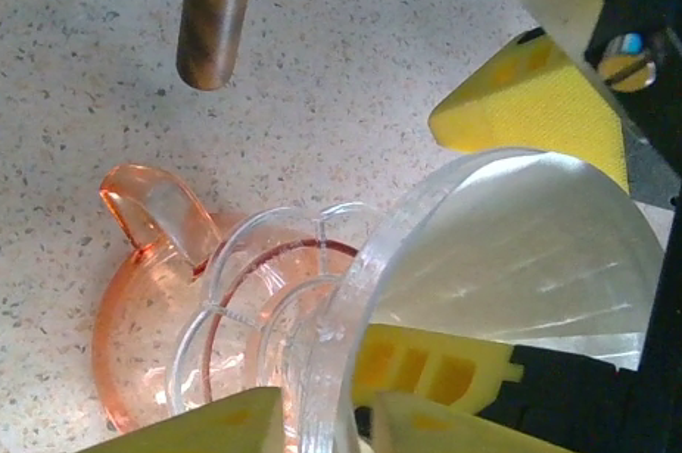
**Question:** Someone told to hand over the right one of the pink cup @ (128,343) and the white coffee filter @ (542,255), as seen in this photo, gives the pink cup @ (128,343). Was that wrong?
**Answer:** yes

**Question:** To get rid of the white coffee filter @ (542,255) with a single half-width crop, which side should I cut away, right or left?
**Answer:** right

**Question:** Cutting away the image from the bottom up, is the white coffee filter @ (542,255) gone before the pink cup @ (128,343)?
**Answer:** no

**Question:** To close the horizontal gap between the pink cup @ (128,343) and the gripper by moving only the gripper, should it be shifted left or right?
**Answer:** left

**Question:** Of the statements the pink cup @ (128,343) is nearer or the white coffee filter @ (542,255) is nearer, regarding closeness to the lens, which one holds?
**Answer:** the white coffee filter is nearer

